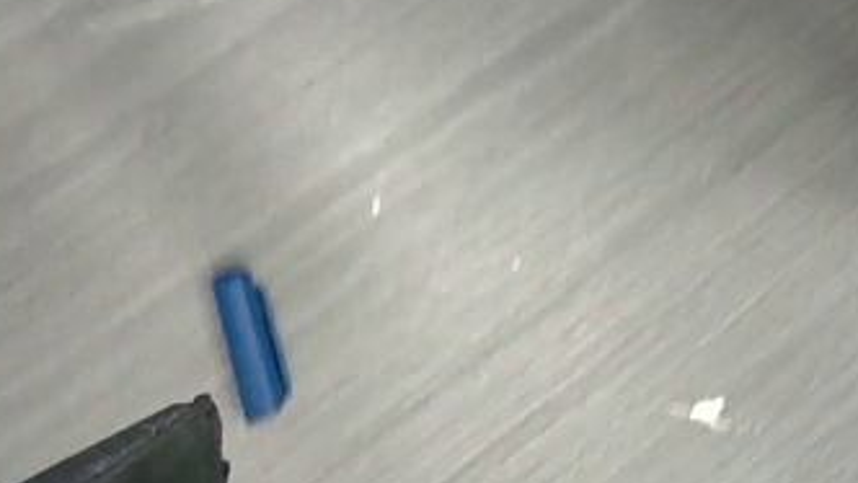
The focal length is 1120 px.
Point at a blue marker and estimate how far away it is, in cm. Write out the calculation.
Position in the image: (241, 303)
Opposite edges: (234, 270), (271, 415)
Size in pixels = √((271 − 234)² + (415 − 270)²) = 150 px
Physical size ≈ 4.2 cm
Distance = focal length × physical size ÷ size in pixels = 1120 × 4.2 ÷ 150 = 31.4 cm
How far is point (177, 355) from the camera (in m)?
0.312
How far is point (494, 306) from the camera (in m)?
0.339
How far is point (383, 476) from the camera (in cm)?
33.7
